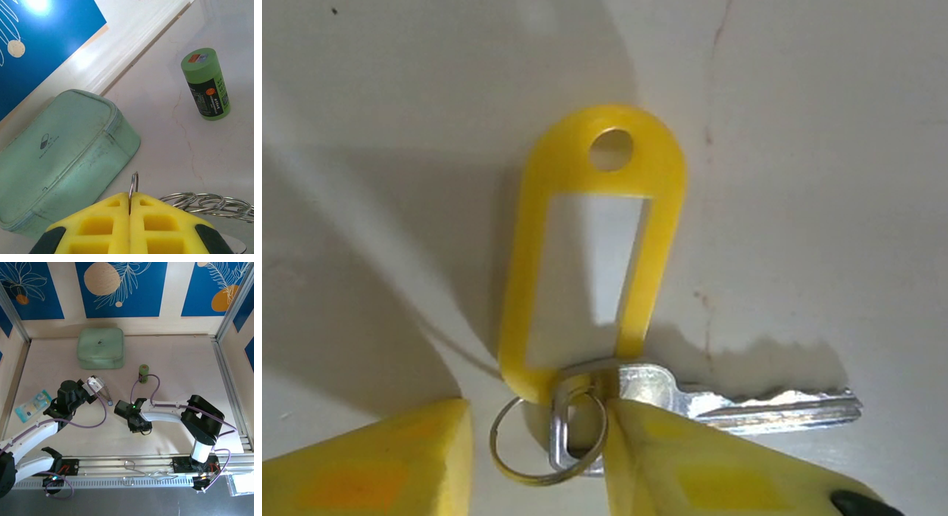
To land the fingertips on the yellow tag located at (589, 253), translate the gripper 7 millimetres right, 31 millimetres up and 4 millimetres forward.
